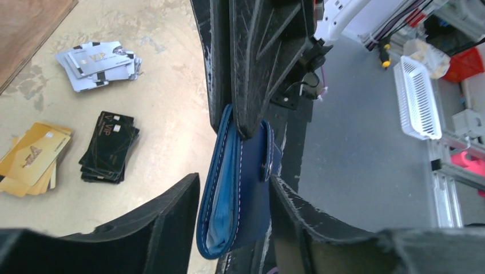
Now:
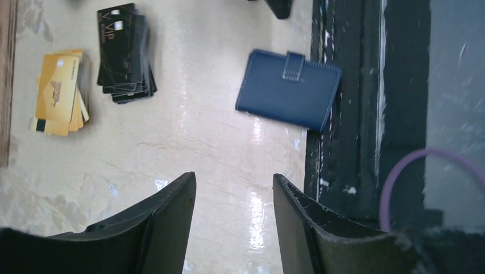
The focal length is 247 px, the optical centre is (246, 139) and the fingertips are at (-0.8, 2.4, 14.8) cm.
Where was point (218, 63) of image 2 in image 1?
[177, 176]
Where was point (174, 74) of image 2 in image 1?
[142, 173]
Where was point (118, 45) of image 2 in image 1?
[111, 141]
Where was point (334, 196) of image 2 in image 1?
out of view
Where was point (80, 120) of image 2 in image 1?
[45, 186]
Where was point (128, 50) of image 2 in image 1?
[117, 147]
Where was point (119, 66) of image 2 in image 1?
[105, 156]
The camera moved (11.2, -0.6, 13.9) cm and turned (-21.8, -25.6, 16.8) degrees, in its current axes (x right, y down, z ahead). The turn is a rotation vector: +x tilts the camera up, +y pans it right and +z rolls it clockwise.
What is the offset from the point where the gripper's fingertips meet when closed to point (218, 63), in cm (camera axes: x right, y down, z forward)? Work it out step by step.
In image 1: (177, 176)
Lens distortion: small
Without the rotation = (177, 176) rotated by (21.8, 25.6, -16.8) degrees = (289, 83)
Shift in x = 289 - 218 = 71 px
Pixels from centre = 289 - 246 = 43 px
Depth = (focal length * move right - pixels from centre * move ahead) / shift = (247 * 11.2 - 43 * 13.9) / 71 = (2766.4 - 597.7) / 71 = 2168.7 / 71 = 30.5 cm
Right of the camera = (x - centre x) * depth / focal length = (218 - 246) * 30.5 / 247 = -3.5 cm
Down from the camera = (y - centre y) * depth / focal length = (63 - 139) * 30.5 / 247 = -9.4 cm
Offset = (right, down, depth) - fingertips = (-3.5, -9.4, 30.5) - (-0.8, 2.4, 14.8) = (-2.7, -11.8, 15.7) cm
Would the fingertips close on that exact spot? no
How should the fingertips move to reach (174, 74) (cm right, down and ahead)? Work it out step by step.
In image 1: (142, 173)
Lens distortion: small
Without the rotation = (142, 173) rotated by (21.8, 25.6, -16.8) degrees = (257, 90)
Shift in x = 257 - 174 = 83 px
Pixels from centre = 257 - 246 = 11 px
Depth = (focal length * move right - pixels from centre * move ahead) / shift = (247 * 11.2 - 11 * 13.9) / 83 = (2766.4 - 152.9) / 83 = 2613.5 / 83 = 31.5 cm
Right of the camera = (x - centre x) * depth / focal length = (174 - 246) * 31.5 / 247 = -9.2 cm
Down from the camera = (y - centre y) * depth / focal length = (74 - 139) * 31.5 / 247 = -8.3 cm
Offset = (right, down, depth) - fingertips = (-9.2, -8.3, 31.5) - (-0.8, 2.4, 14.8) = (-8.4, -10.7, 16.7) cm
Would the fingertips close on that exact spot? no
